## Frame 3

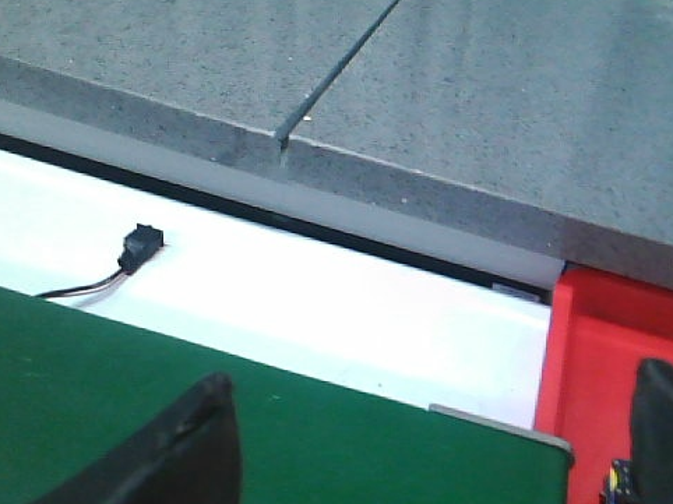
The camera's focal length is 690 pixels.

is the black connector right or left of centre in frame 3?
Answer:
left
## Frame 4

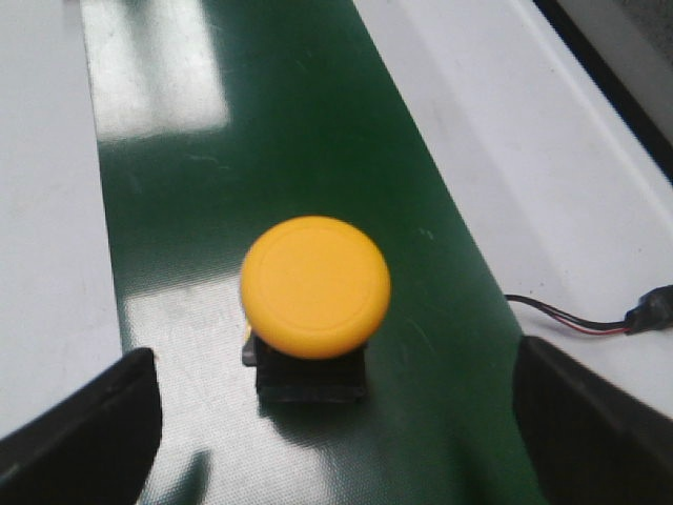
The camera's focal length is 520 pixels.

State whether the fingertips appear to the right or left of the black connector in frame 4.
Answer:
left
